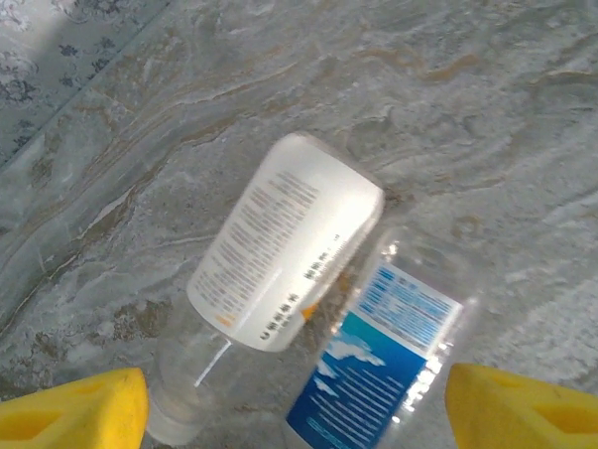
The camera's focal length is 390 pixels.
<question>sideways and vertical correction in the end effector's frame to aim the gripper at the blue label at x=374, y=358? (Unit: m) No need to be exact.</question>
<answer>right 0.04 m, down 0.05 m</answer>
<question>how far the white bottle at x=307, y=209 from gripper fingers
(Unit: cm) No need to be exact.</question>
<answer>10 cm</answer>
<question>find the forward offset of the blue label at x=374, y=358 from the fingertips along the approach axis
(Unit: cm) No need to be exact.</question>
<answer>6 cm</answer>
